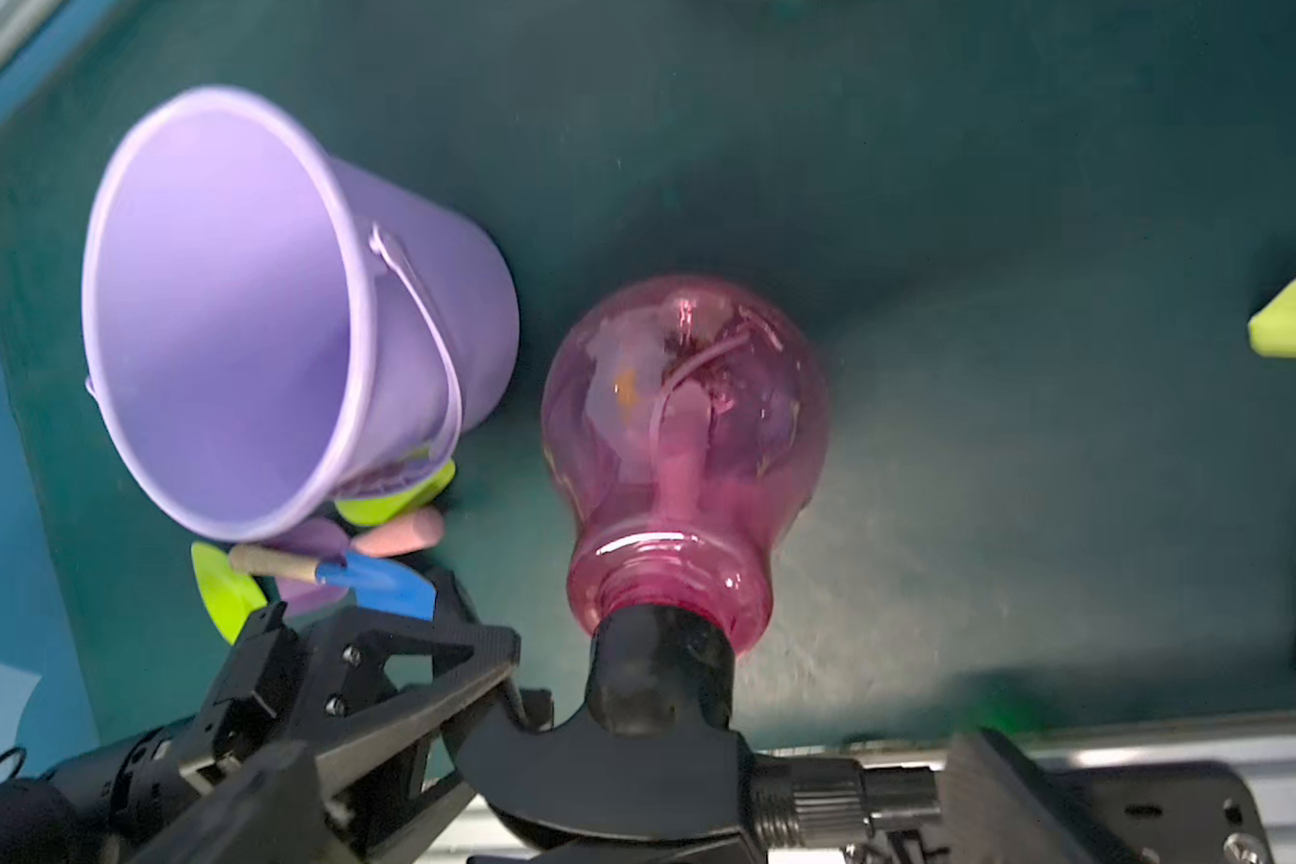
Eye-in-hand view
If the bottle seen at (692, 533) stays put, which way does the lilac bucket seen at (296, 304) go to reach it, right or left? right
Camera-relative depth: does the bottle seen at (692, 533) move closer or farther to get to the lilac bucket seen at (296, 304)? farther
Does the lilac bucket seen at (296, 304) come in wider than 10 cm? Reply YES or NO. YES
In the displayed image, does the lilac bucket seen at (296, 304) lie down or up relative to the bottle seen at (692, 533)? up
